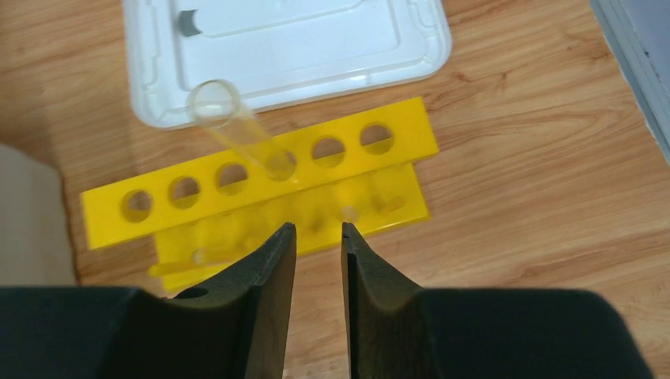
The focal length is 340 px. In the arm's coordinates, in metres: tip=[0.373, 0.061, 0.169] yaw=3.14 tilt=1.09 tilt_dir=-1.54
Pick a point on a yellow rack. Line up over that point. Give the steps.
Yellow rack: pixel (351, 142)
Going straight down, the gripper lands at: (337, 247)
Error right in the picture ≈ 0.014 m
Error up in the picture ≈ 0.061 m
Picture right, in the arm's axes = (cos(yaw), sin(yaw)) = (cos(3.14), sin(3.14)) = (-1.000, 0.002)
Picture up, in the arm's axes = (-sin(yaw), cos(yaw)) = (-0.002, -1.000)
Move = error right × picture right + error up × picture up = 0.014 × (-1.000, 0.002) + 0.061 × (-0.002, -1.000) = (-0.014, -0.061) m
Goal = tip + move = (0.373, 0.061) + (-0.014, -0.061) = (0.359, 0.000) m
Length of the move = √((-0.014)² + (-0.061)²) = 0.063 m
Lined up already (within 0.02 m)? 0.063 ≥ 0.02, so no
